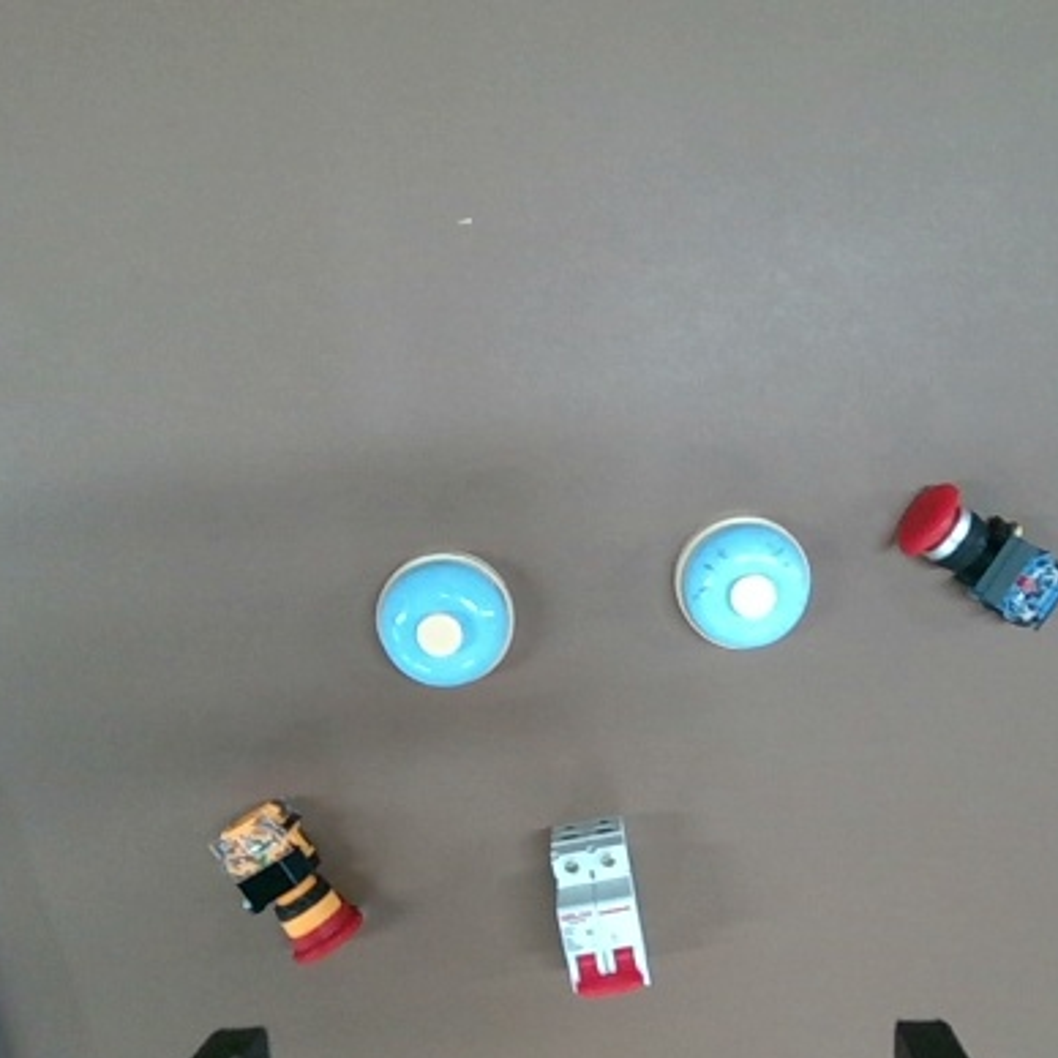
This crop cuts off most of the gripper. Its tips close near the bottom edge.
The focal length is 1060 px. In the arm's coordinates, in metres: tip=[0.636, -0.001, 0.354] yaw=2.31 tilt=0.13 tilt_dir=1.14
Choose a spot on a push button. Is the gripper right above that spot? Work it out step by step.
Push button: at (980, 554)
Where the gripper would land: (585, 613)
Gap right in the picture ~ 0.185 m
Gap up in the picture ~ 0.029 m
Picture right, in the arm's axes = (cos(yaw), sin(yaw)) = (cos(2.31), sin(2.31)) = (-0.674, 0.739)
Picture up, in the arm's axes = (-sin(yaw), cos(yaw)) = (-0.739, -0.674)
Move = gap right * picture right + gap up * picture up = 0.185 * (-0.674, 0.739) + 0.029 * (-0.739, -0.674) = (-0.146, 0.117) m
New position = tip + move = (0.636, -0.001) + (-0.146, 0.117) = (0.490, 0.116) m
Distance to move = sqrt((-0.146)**2 + 0.117**2) = 0.187 m
Lined up (within 0.02 m)? 0.187 >= 0.02, so no
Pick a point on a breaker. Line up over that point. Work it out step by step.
Breaker: at (601, 909)
Where the gripper would land: (585, 613)
Gap right in the picture ~ 0.004 m
Gap up in the picture ~ -0.126 m
Picture right, in the arm's axes = (cos(yaw), sin(yaw)) = (cos(2.31), sin(2.31)) = (-0.674, 0.739)
Picture up, in the arm's axes = (-sin(yaw), cos(yaw)) = (-0.739, -0.674)
Move = gap right * picture right + gap up * picture up = 0.004 * (-0.674, 0.739) + (-0.126) * (-0.739, -0.674) = (0.090, 0.088) m
New position = tip + move = (0.636, -0.001) + (0.090, 0.088) = (0.726, 0.087) m
Distance to move = sqrt(0.090**2 + 0.088**2) = 0.126 m
Lined up to begin with (within 0.02 m)? 0.126 >= 0.02, so no
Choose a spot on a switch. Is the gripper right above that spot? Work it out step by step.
Switch: at (287, 882)
Where the gripper would land: (585, 613)
Gap right in the picture ~ -0.145 m
Gap up in the picture ~ -0.122 m
Picture right, in the arm's axes = (cos(yaw), sin(yaw)) = (cos(2.31), sin(2.31)) = (-0.674, 0.739)
Picture up, in the arm's axes = (-sin(yaw), cos(yaw)) = (-0.739, -0.674)
Move = gap right * picture right + gap up * picture up = -0.145 * (-0.674, 0.739) + (-0.122) * (-0.739, -0.674) = (0.188, -0.025) m
New position = tip + move = (0.636, -0.001) + (0.188, -0.025) = (0.824, -0.026) m
Distance to move = sqrt(0.188**2 + (-0.025)**2) = 0.190 m
Lined up (within 0.02 m)? 0.190 >= 0.02, so no
